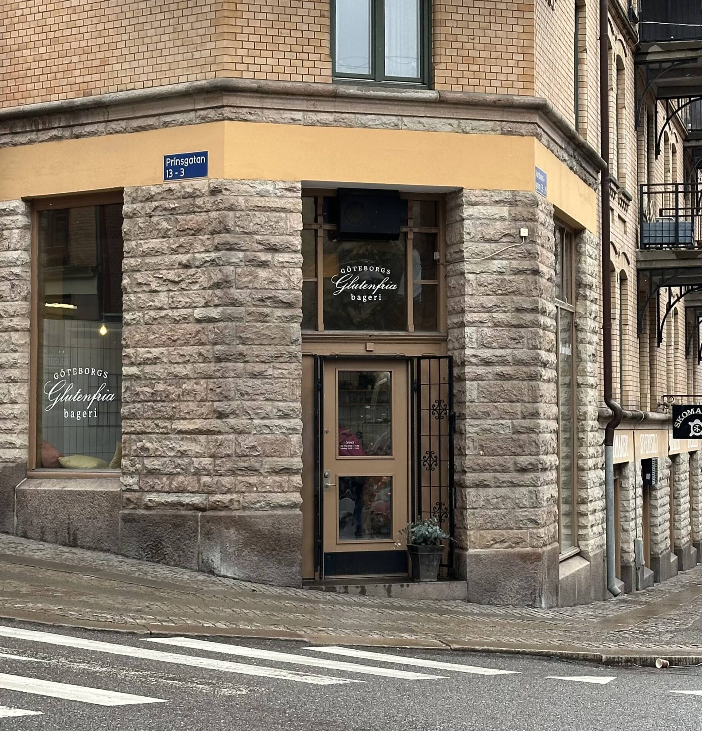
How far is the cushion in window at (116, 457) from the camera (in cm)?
1285.2
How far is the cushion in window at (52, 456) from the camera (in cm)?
1330.5
